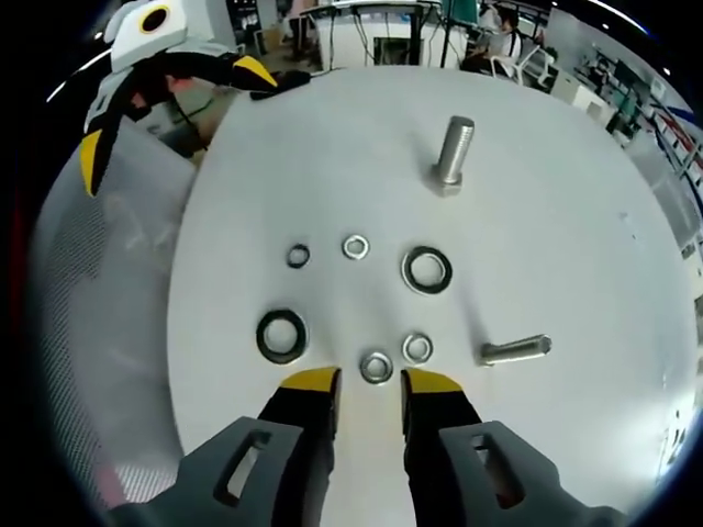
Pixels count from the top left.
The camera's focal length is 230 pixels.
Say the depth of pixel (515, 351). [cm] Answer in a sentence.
The camera is separated from pixel (515, 351) by 8.6 cm.
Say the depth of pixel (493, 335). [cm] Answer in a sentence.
The camera is separated from pixel (493, 335) by 12.9 cm.
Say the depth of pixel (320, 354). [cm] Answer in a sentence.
The camera is separated from pixel (320, 354) by 13.1 cm.
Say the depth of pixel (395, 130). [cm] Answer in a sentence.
The camera is separated from pixel (395, 130) by 22.2 cm.
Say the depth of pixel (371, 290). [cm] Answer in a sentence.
The camera is separated from pixel (371, 290) by 14.6 cm.
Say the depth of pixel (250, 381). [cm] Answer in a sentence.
The camera is separated from pixel (250, 381) by 12.4 cm.
